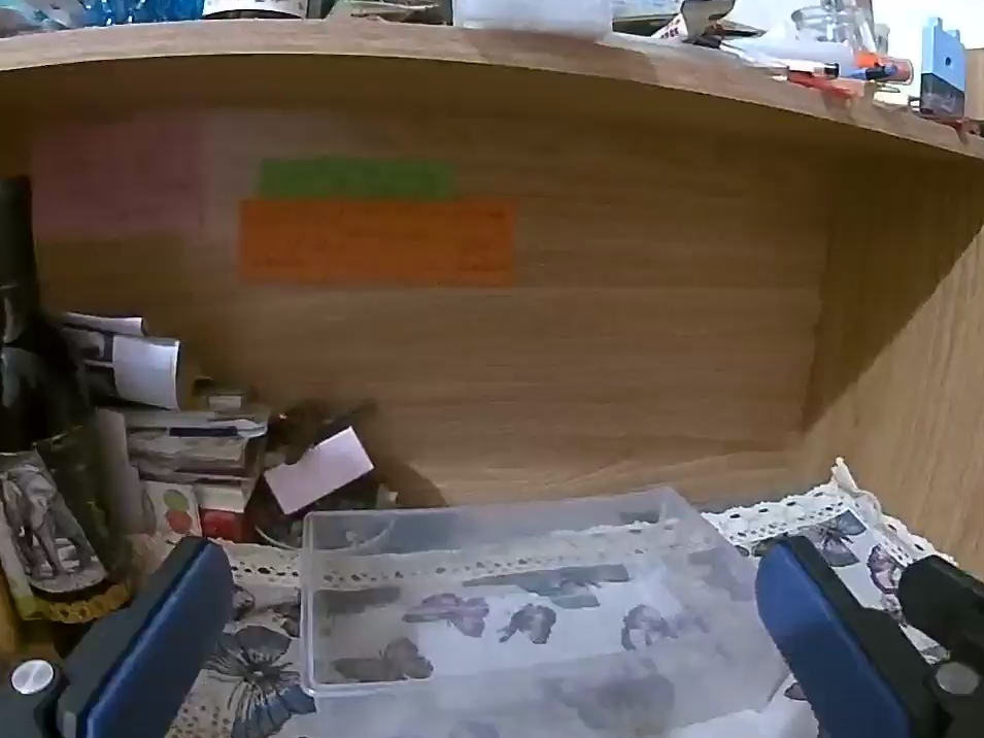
A grasp on the orange paper note @ [319, 242] requires a jaw opening of about 0.06 metres.
Lengthwise, the orange paper note @ [319, 242] comes in at around 0.21 metres.
